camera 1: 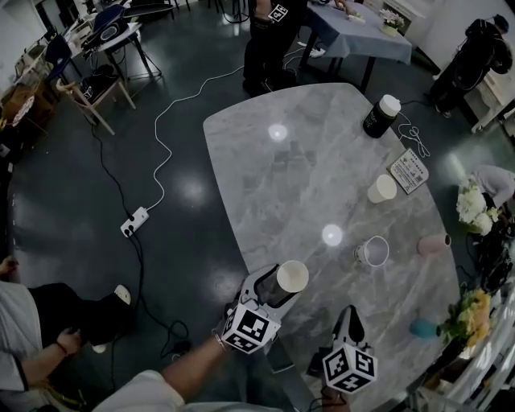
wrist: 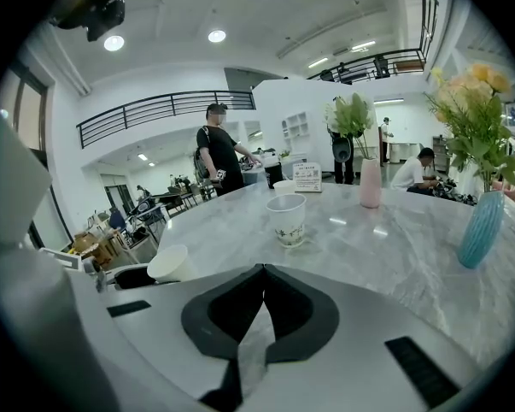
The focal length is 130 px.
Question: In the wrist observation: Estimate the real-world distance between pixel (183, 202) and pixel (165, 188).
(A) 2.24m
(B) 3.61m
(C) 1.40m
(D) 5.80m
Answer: (C) 1.40m

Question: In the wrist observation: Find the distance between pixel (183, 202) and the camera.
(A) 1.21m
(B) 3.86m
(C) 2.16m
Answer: (B) 3.86m

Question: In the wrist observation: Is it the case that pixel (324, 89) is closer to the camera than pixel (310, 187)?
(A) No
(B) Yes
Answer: (A) No

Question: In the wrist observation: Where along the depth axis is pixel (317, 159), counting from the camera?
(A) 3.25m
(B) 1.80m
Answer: (A) 3.25m

